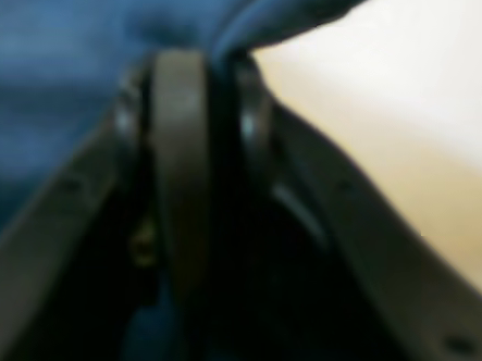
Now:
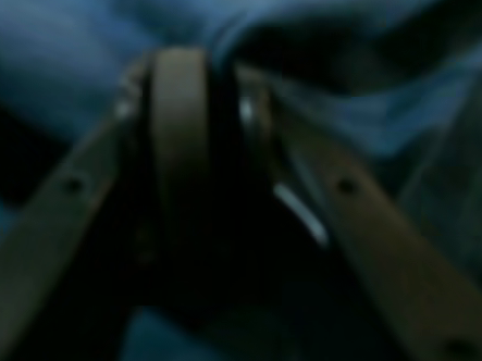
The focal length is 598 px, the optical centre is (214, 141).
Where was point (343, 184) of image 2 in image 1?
on the gripper
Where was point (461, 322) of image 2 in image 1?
on the gripper
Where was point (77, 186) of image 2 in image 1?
on the gripper
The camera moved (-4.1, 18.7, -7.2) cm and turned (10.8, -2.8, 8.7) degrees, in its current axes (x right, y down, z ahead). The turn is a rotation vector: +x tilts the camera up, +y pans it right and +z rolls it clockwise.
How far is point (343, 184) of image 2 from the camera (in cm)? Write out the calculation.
Same point in image 1: it moves with the camera, so can't triangulate
Depth by eye ~ 8.4 cm
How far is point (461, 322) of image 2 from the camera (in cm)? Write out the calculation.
Same point in image 1: it moves with the camera, so can't triangulate
Depth by eye ~ 6.0 cm
